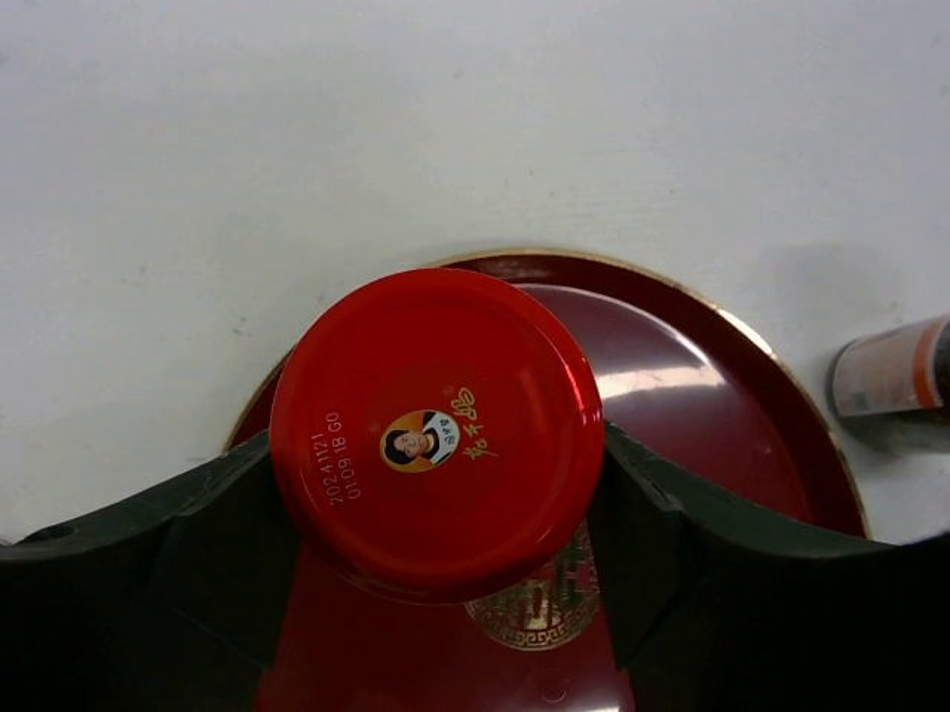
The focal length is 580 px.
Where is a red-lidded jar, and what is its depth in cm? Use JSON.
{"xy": [437, 419], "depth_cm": 11.2}
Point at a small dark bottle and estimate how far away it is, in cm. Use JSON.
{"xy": [888, 378], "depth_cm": 25.5}
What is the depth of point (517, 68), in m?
0.32
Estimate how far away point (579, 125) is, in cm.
31.5
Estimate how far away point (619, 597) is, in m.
0.11
